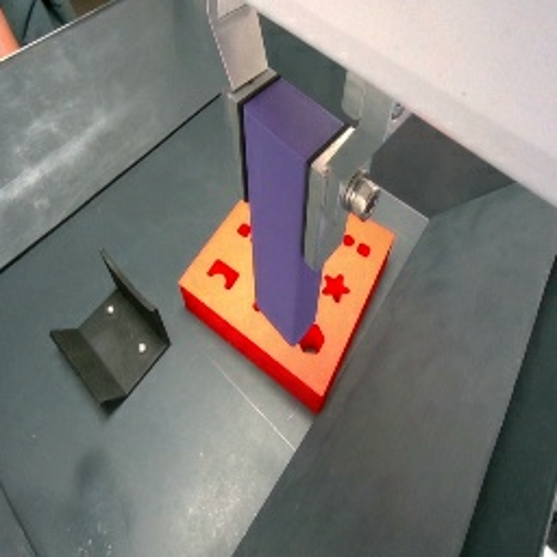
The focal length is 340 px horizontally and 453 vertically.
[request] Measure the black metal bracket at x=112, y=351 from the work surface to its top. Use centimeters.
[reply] 5.3 centimetres
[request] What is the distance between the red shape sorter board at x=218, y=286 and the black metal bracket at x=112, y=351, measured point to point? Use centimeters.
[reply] 16.7 centimetres
